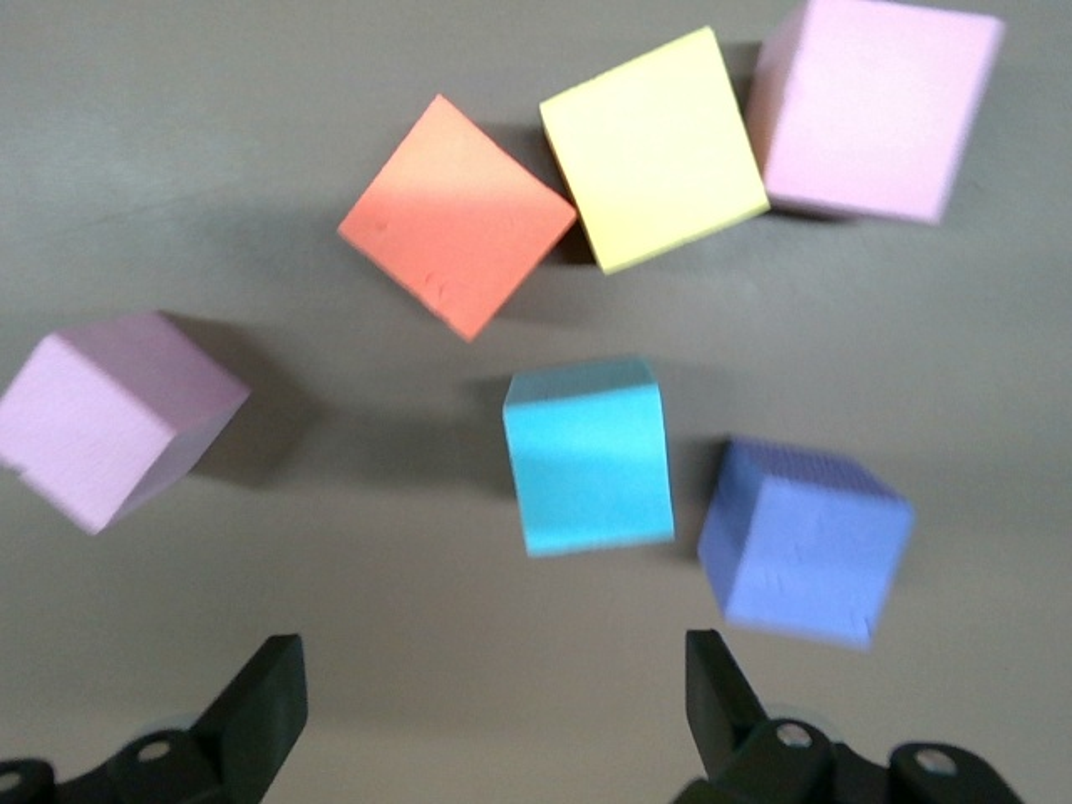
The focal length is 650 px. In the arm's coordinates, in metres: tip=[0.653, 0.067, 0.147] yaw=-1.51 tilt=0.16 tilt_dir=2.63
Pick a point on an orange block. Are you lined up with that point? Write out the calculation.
Orange block: pixel (453, 218)
Spot straight below the gripper: (530, 499)
Gap right in the image ≈ -0.026 m
Gap up in the image ≈ 0.105 m
Image right, in the arm's axes = (cos(yaw), sin(yaw)) = (cos(-1.51), sin(-1.51)) = (0.061, -0.998)
Image up, in the arm's axes = (-sin(yaw), cos(yaw)) = (0.998, 0.061)
Move = gap right × image right + gap up × image up = -0.026 × (0.061, -0.998) + 0.105 × (0.998, 0.061) = (0.103, 0.032) m
Goal = tip + move = (0.653, 0.067) + (0.103, 0.032) = (0.756, 0.099) m
Distance to move = √(0.103² + 0.032²) = 0.108 m
Lined up (within 0.02 m)? 0.108 ≥ 0.02, so no
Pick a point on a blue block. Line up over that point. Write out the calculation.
Blue block: pixel (587, 431)
Spot straight below the gripper: (530, 499)
Gap right in the image ≈ 0.022 m
Gap up in the image ≈ 0.028 m
Image right, in the arm's axes = (cos(yaw), sin(yaw)) = (cos(-1.51), sin(-1.51)) = (0.061, -0.998)
Image up, in the arm's axes = (-sin(yaw), cos(yaw)) = (0.998, 0.061)
Move = gap right × image right + gap up × image up = 0.022 × (0.061, -0.998) + 0.028 × (0.998, 0.061) = (0.029, -0.020) m
Goal = tip + move = (0.653, 0.067) + (0.029, -0.020) = (0.682, 0.047) m
Distance to move = √(0.029² + (-0.020)²) = 0.035 m
Lined up before moving (within 0.02 m)? 0.035 ≥ 0.02, so no
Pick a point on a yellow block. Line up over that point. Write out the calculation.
Yellow block: pixel (649, 141)
Spot straight below the gripper: (530, 499)
Gap right in the image ≈ 0.042 m
Gap up in the image ≈ 0.129 m
Image right, in the arm's axes = (cos(yaw), sin(yaw)) = (cos(-1.51), sin(-1.51)) = (0.061, -0.998)
Image up, in the arm's axes = (-sin(yaw), cos(yaw)) = (0.998, 0.061)
Move = gap right × image right + gap up × image up = 0.042 × (0.061, -0.998) + 0.129 × (0.998, 0.061) = (0.131, -0.034) m
Goal = tip + move = (0.653, 0.067) + (0.131, -0.034) = (0.784, 0.033) m
Distance to move = √(0.131² + (-0.034)²) = 0.135 m
Lined up before moving (within 0.02 m)? 0.135 ≥ 0.02, so no
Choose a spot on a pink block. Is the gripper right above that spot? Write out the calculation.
Pink block: pixel (113, 409)
Spot straight below the gripper: (530, 499)
Gap right in the image ≈ -0.163 m
Gap up in the image ≈ 0.035 m
Image right, in the arm's axes = (cos(yaw), sin(yaw)) = (cos(-1.51), sin(-1.51)) = (0.061, -0.998)
Image up, in the arm's axes = (-sin(yaw), cos(yaw)) = (0.998, 0.061)
Move = gap right × image right + gap up × image up = -0.163 × (0.061, -0.998) + 0.035 × (0.998, 0.061) = (0.025, 0.165) m
Goal = tip + move = (0.653, 0.067) + (0.025, 0.165) = (0.678, 0.232) m
Distance to move = √(0.025² + 0.165²) = 0.167 m
Lined up (within 0.02 m)? 0.167 ≥ 0.02, so no
